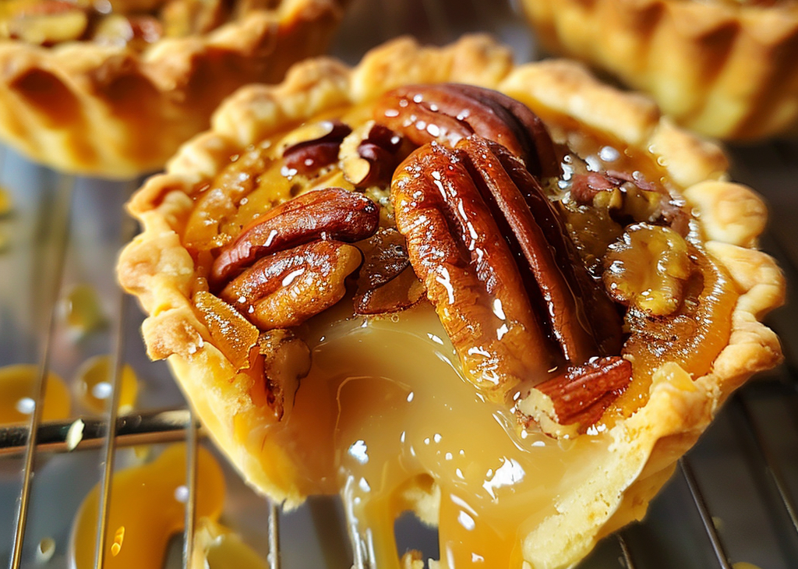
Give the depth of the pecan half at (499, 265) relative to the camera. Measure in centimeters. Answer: 11.4
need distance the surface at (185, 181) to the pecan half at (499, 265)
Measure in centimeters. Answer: 4.7
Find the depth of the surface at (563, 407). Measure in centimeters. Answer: 11.1
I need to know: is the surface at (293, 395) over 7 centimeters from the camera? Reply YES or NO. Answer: YES
